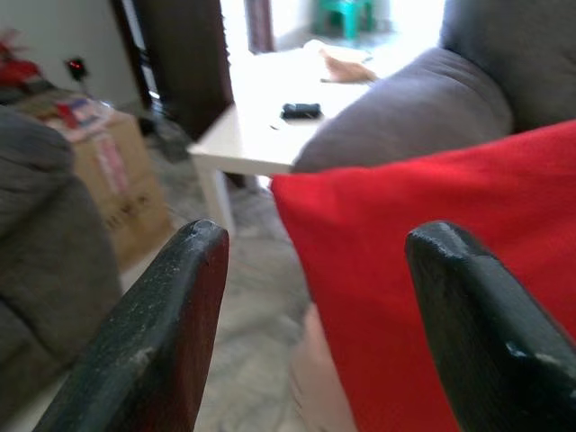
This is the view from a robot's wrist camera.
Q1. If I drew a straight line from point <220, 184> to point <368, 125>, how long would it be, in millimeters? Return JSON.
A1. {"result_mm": 538}

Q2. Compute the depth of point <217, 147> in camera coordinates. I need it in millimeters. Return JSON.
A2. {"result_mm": 913}

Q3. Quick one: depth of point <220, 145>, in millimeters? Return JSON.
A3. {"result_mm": 919}

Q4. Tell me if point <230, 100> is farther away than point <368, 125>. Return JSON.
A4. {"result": true}

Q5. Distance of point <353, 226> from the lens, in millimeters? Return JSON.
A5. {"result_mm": 305}

